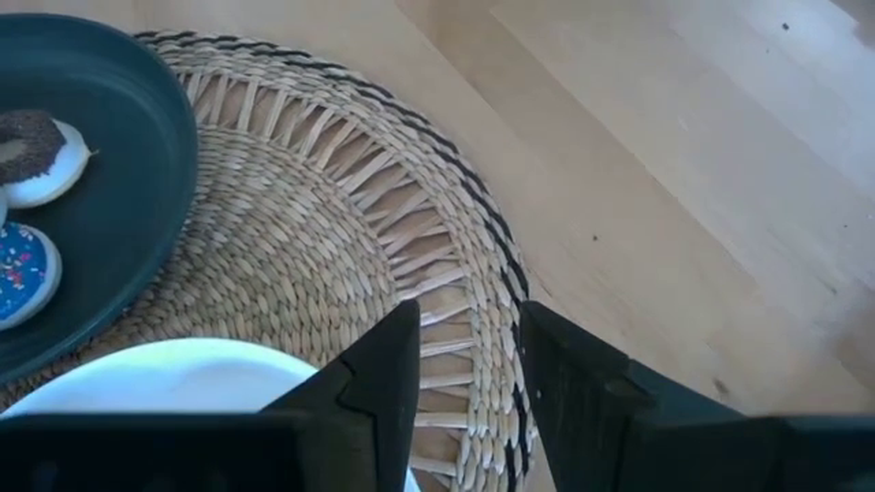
**Need the vertical delta between the gripper's pointing axis and the white plate at <186, 375> in end-effector coordinates. Reply in plain English.**
In the wrist view, the vertical jog that puts the tool tip in line with the white plate at <186, 375> is 59 mm down.

**Need the vertical delta between the gripper's pointing axis and the dark plate at <79, 73> in end-effector coordinates. Reply in plain English.**
In the wrist view, the vertical jog that puts the tool tip in line with the dark plate at <79, 73> is 60 mm up.

**Horizontal alignment with the white plate at <186, 375> requires moving which way, left or right? Reply in plain English.**
The white plate at <186, 375> lies to the gripper's left.

**Operator check: the dark plate at <79, 73> left or right of TCP? Reply in plain English.**
With respect to the fingers, the dark plate at <79, 73> is located on the left.

**What's the camera's distance to the white plate at <186, 375>? Reply in plain English.**
The range from the camera to the white plate at <186, 375> is 183 mm.

**What is the forward (approach-axis) distance from the jaw tips to the dark plate at <79, 73>? Reply in plain English.**
To be level with the dark plate at <79, 73>, the gripper must still advance 156 mm.

